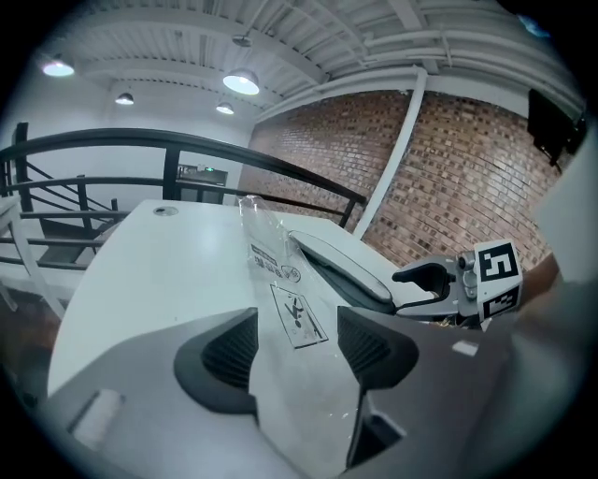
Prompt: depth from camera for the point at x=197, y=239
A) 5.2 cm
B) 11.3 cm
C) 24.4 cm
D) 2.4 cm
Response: C

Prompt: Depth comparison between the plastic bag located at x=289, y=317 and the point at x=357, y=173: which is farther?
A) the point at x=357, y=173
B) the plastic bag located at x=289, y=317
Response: A

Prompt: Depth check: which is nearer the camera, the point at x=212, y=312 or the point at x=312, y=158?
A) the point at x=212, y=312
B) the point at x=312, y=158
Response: A

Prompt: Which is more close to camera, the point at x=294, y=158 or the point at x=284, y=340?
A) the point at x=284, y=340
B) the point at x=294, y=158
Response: A

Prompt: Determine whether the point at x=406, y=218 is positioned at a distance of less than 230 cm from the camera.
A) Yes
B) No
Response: A

